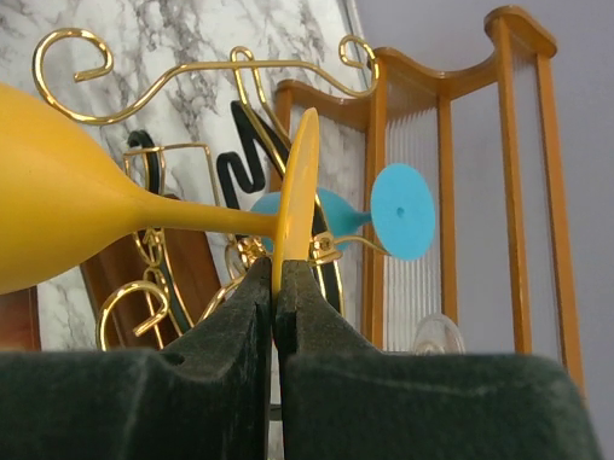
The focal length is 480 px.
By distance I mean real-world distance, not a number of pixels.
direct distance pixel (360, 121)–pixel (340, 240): 0.375 meters
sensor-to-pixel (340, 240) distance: 0.387 meters
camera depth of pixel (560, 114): 0.604 meters
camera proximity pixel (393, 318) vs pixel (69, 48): pixel (69, 48)
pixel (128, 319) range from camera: 0.473 meters
